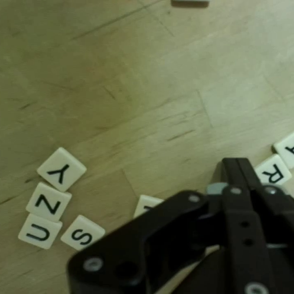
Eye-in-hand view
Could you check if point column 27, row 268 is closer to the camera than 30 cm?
yep
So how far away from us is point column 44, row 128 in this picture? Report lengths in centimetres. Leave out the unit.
16.3
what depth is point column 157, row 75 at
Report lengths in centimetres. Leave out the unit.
15.6
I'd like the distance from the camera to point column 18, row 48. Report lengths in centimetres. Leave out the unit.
15.1
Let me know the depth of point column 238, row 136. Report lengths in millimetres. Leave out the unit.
167
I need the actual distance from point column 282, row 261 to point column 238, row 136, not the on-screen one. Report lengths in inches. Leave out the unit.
3.6
